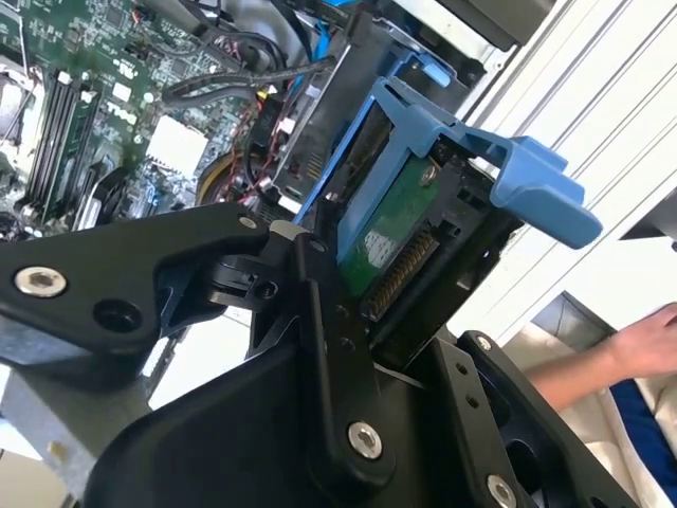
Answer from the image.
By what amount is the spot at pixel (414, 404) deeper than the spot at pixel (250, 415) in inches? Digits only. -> 1.0
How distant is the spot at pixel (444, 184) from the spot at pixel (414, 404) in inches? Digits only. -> 1.9
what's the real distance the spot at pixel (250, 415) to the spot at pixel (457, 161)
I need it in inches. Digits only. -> 2.7
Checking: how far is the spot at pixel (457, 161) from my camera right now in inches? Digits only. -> 3.7
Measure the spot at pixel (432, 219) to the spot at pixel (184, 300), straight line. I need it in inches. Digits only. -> 2.4
